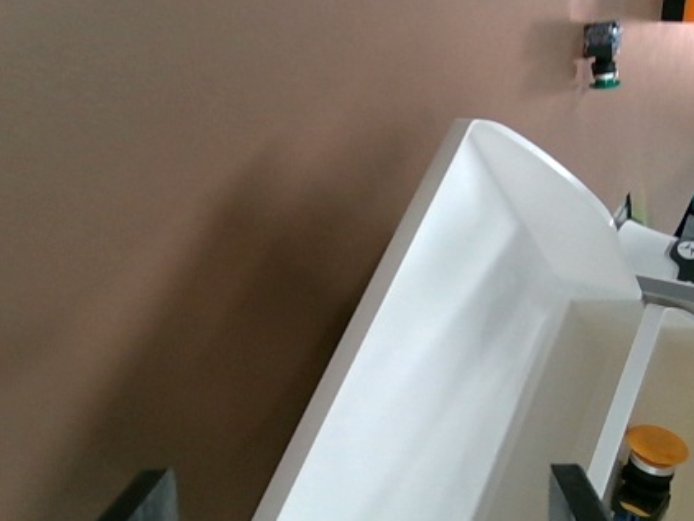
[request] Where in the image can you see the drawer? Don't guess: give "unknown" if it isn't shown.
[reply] (484, 382)
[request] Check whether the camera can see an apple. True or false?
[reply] False
